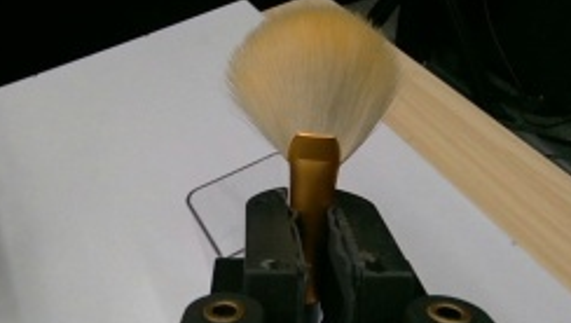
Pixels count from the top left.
Work out how far the brush at (x=314, y=87) is from the camera's viewpoint. -> Around 3.8 in
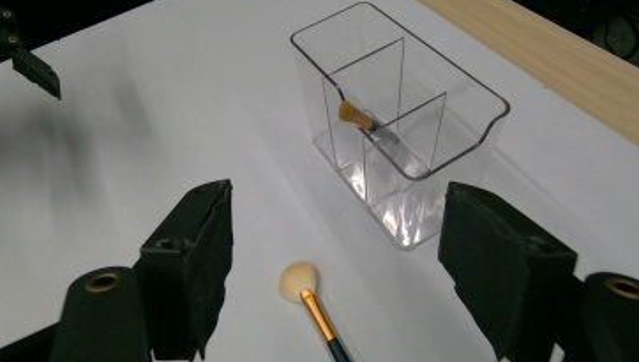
Work out how far the leaning brush at (x=357, y=117) is from the camera's viewpoint. -> Around 7.3 in
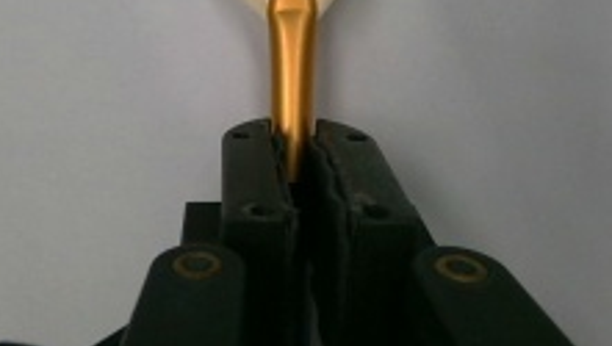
Work out how far the surface at (x=610, y=142) is from the camera's viewpoint. -> Around 4.6 in
